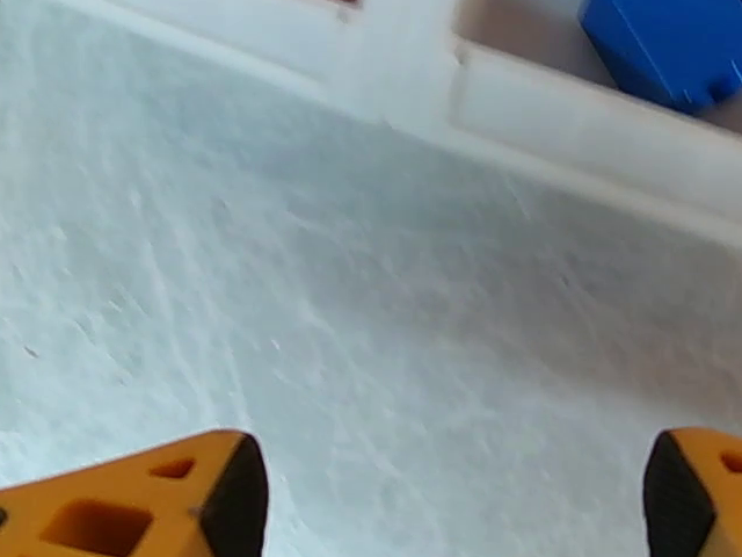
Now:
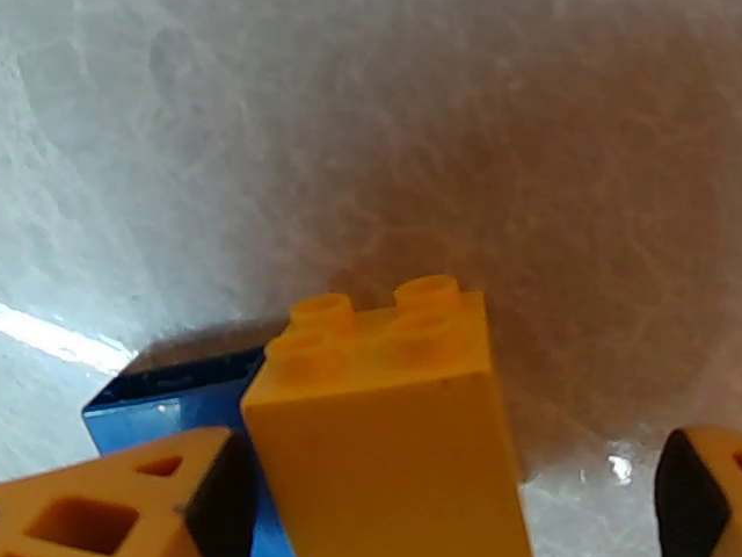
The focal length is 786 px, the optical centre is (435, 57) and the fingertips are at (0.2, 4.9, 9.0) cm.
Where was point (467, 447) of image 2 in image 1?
out of view
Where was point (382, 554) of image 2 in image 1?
out of view
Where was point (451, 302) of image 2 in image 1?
out of view
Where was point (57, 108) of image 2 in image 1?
[312, 504]
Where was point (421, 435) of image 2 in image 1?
out of view
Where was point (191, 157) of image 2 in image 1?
[398, 546]
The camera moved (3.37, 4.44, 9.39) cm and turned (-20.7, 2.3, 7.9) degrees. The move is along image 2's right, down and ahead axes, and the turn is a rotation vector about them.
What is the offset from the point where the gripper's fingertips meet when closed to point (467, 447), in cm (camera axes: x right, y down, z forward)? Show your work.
Same point in image 1: out of view, so can't triangulate
Depth: about 8.5 cm
Right of the camera: about 0.4 cm
Down from the camera: about 4.6 cm
Offset = (right, down, depth) - fingertips = (0.4, 4.6, 8.5) - (0.2, 4.9, 9.0) = (0.2, -0.3, -0.5) cm
Would the fingertips close on that exact spot? yes
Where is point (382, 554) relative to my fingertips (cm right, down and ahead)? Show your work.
Same point in image 1: out of view, so can't triangulate
Depth: about 8.5 cm
Right of the camera: about -0.7 cm
Down from the camera: about 6.4 cm
Offset = (right, down, depth) - fingertips = (-0.7, 6.4, 8.5) - (0.2, 4.9, 9.0) = (-0.9, 1.5, -0.5) cm
Would the fingertips close on that exact spot? maybe
